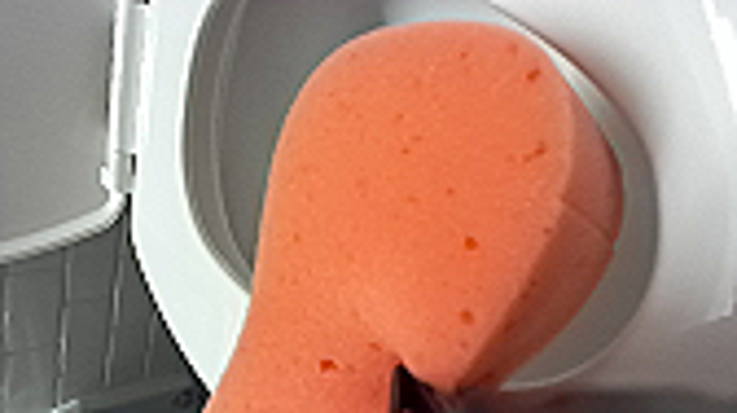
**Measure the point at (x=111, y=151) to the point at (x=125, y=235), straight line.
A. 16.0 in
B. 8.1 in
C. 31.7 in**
A

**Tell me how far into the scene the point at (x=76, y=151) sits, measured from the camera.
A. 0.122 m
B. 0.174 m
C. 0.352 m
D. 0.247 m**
C

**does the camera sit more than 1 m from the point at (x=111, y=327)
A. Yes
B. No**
B

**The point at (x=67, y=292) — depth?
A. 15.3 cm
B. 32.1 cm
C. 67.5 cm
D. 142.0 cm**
C

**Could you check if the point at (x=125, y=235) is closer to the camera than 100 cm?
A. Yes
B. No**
A

